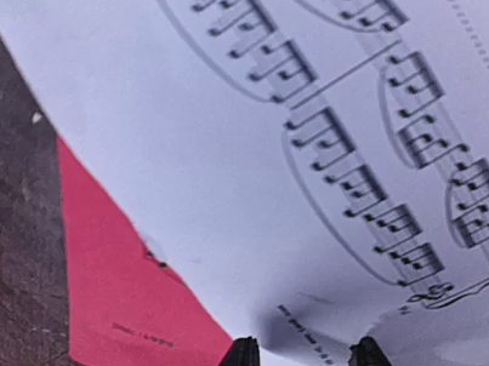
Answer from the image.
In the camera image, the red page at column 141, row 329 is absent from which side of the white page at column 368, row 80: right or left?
Right
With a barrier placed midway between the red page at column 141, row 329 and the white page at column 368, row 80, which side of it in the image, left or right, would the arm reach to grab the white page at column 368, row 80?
Right
